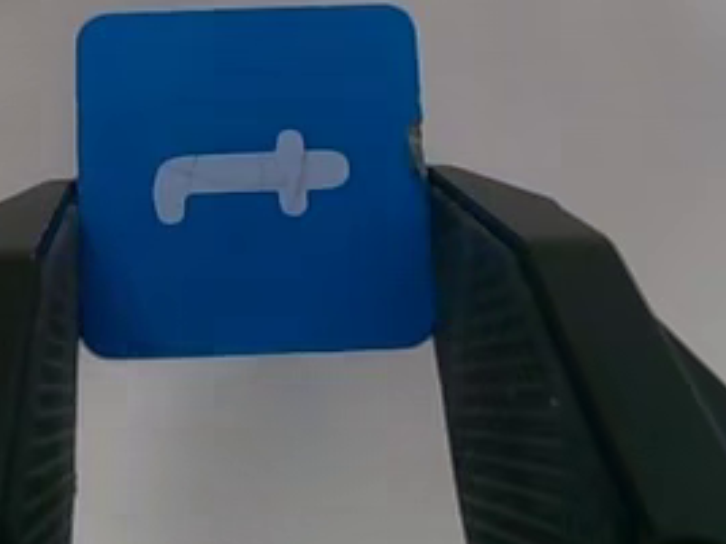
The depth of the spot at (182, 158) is four inches.
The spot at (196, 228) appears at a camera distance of four inches.
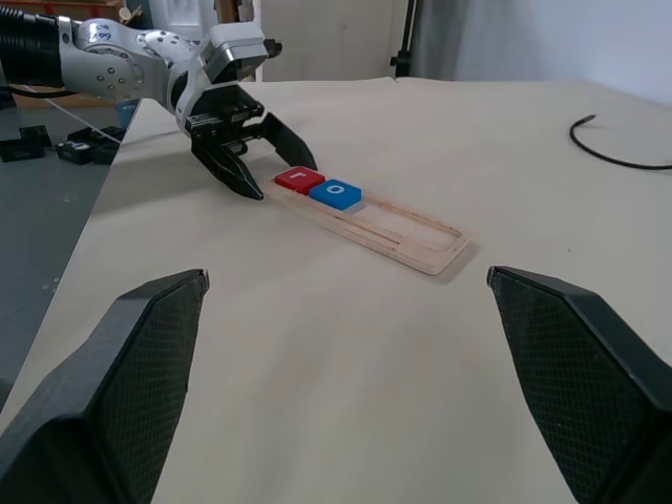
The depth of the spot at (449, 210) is thirteen inches.
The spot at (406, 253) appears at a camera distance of eleven inches.
